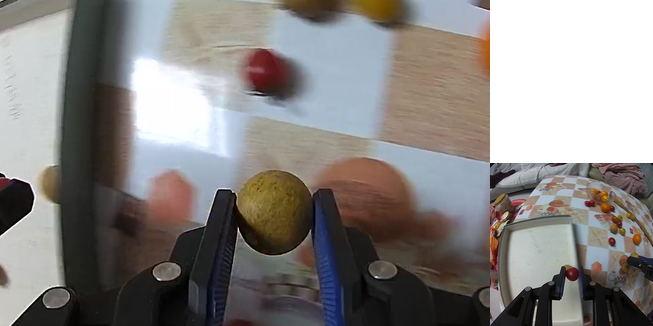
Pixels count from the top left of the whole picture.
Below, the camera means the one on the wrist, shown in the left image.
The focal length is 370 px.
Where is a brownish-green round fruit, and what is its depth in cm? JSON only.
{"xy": [274, 220], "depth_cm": 10.5}
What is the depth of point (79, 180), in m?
0.20
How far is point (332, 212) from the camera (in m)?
0.10
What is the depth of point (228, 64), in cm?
20.4
